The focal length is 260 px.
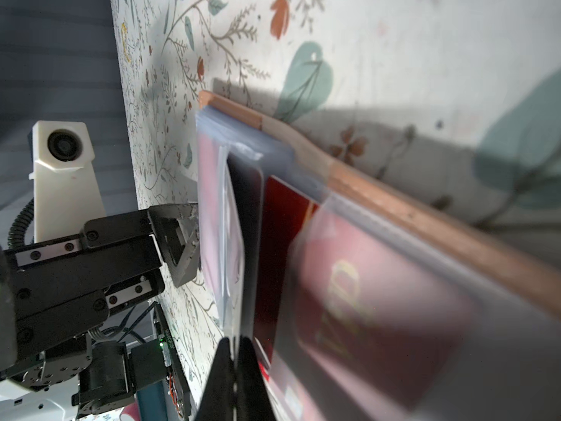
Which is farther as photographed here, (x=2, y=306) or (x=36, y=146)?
(x=36, y=146)

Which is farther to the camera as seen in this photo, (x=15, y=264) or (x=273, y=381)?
(x=15, y=264)

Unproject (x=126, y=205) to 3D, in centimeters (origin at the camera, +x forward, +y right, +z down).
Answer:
(59.5, -38.8, -1.1)

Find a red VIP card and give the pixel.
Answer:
(379, 299)

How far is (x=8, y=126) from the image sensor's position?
42.0 centimetres

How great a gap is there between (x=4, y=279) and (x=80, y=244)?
0.330 feet

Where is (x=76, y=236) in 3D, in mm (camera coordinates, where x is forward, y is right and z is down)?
(171, -153, 18)

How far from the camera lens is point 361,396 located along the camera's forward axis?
6.9 centimetres

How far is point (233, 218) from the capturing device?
95mm

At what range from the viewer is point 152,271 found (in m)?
0.203

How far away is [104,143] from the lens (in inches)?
20.81

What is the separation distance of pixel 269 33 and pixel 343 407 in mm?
113

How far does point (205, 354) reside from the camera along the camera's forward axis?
0.244 metres

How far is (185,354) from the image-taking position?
33.5 centimetres

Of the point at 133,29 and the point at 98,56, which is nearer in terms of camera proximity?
the point at 133,29

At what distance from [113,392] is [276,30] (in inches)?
18.34

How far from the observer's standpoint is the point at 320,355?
0.258 ft
